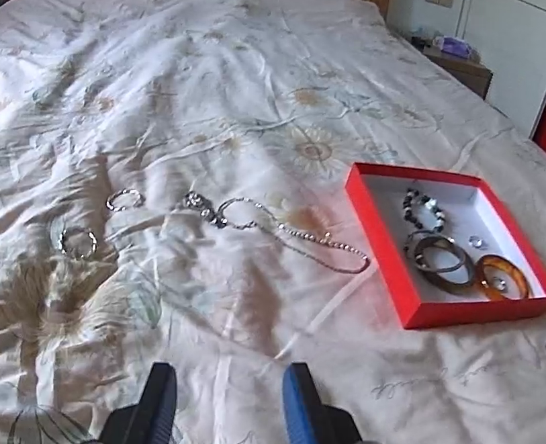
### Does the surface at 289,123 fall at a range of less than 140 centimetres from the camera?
yes

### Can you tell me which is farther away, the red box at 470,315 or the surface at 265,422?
the red box at 470,315

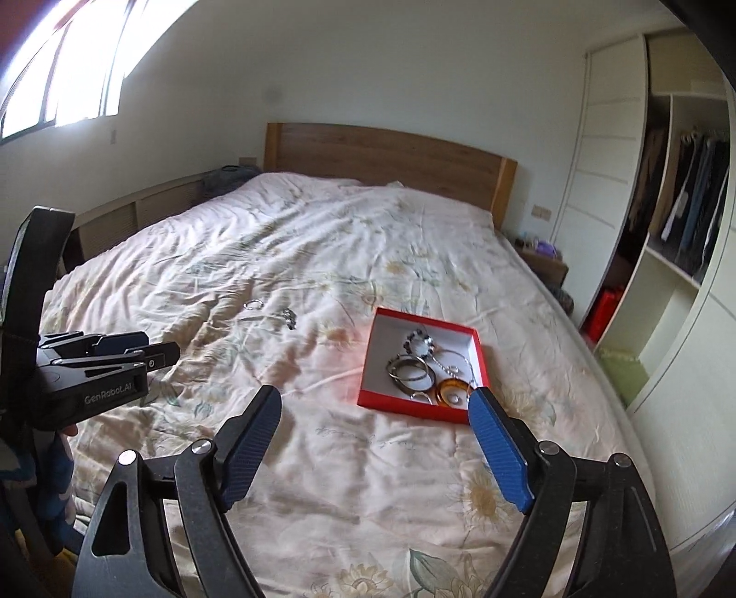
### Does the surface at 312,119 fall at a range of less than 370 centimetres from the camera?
yes

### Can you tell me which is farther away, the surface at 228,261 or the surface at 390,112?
the surface at 390,112

